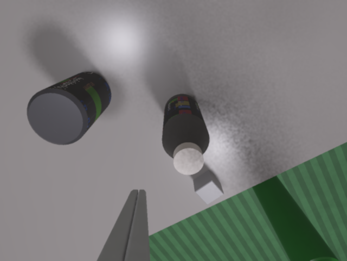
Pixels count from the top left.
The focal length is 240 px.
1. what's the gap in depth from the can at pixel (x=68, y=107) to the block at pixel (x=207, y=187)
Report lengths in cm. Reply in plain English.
The block at pixel (x=207, y=187) is 14.4 cm farther back.
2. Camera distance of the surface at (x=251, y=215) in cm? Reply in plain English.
Around 125.4 cm.
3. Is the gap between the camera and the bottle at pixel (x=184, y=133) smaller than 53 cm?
yes
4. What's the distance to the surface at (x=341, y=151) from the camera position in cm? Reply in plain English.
It's about 111.6 cm away.
